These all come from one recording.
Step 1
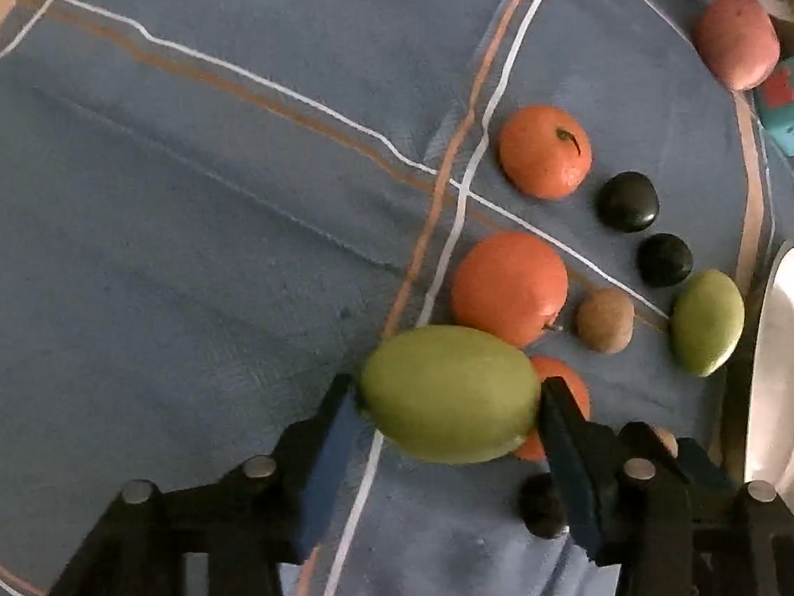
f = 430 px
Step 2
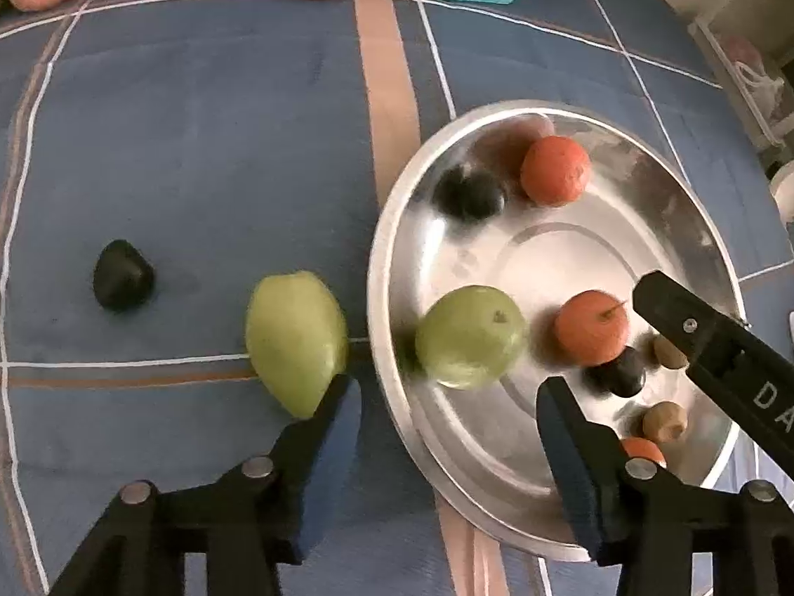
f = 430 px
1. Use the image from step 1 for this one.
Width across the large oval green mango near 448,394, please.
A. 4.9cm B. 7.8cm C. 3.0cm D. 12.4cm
A
